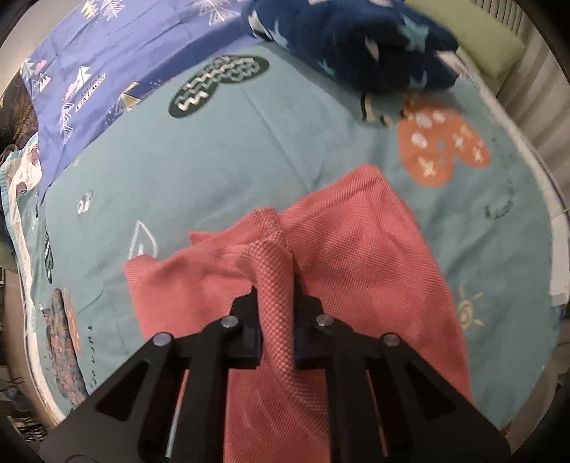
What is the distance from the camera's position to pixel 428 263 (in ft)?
0.392

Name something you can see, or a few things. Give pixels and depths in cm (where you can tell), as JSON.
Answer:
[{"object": "green cushion", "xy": [492, 46]}, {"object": "folded dark blue star-patterned garment", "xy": [360, 39]}, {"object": "teal bedsheet", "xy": [214, 142], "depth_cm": 19.7}, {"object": "purple patterned sheet", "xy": [107, 61]}, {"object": "small pink knit garment", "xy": [356, 256], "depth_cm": 12.9}]

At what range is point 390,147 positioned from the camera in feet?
0.543

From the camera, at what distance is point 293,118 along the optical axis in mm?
190

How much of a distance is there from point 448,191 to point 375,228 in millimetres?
89

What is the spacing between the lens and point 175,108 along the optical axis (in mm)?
228

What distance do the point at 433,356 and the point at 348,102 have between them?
23.0cm

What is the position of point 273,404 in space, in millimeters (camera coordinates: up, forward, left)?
(-98, 90, 1)

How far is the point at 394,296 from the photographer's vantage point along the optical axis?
0.380 ft

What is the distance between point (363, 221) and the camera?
138mm

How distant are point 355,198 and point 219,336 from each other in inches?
4.85

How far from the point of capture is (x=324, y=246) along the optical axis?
13.7 centimetres

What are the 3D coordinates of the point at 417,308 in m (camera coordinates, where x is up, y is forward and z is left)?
(-0.052, 0.108, -0.088)

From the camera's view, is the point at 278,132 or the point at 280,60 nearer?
the point at 278,132

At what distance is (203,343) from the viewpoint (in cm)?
6.3

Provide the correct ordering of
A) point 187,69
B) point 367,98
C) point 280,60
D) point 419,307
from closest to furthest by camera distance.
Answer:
point 419,307 → point 367,98 → point 280,60 → point 187,69

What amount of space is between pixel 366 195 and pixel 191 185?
0.488ft

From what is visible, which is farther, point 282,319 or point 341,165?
point 341,165
